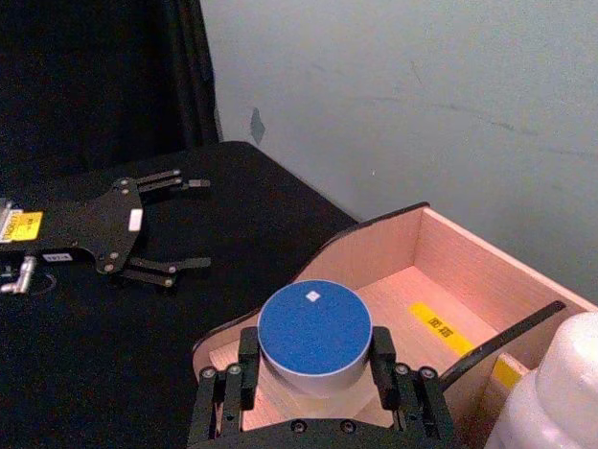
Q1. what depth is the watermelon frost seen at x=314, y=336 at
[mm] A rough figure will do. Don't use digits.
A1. One hundred fifty millimetres.

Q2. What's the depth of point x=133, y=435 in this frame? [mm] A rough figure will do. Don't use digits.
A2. Two hundred eighty-two millimetres.

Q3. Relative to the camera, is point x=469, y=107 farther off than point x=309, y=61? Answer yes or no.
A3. No.

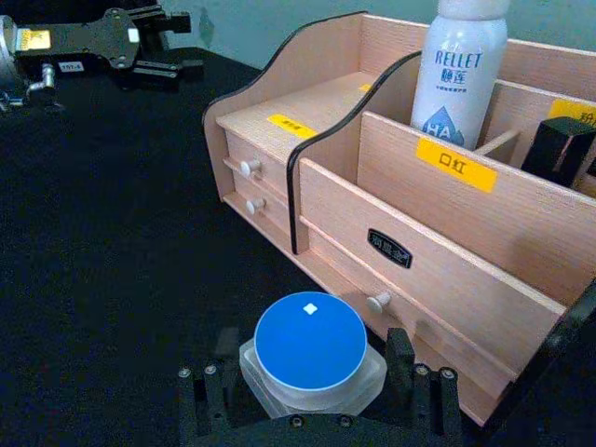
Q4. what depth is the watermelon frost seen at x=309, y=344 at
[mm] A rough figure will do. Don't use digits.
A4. One hundred seventy millimetres.

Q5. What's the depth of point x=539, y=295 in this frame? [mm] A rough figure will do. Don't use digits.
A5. One hundred forty-three millimetres.

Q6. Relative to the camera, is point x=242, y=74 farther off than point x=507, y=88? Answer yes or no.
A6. Yes.

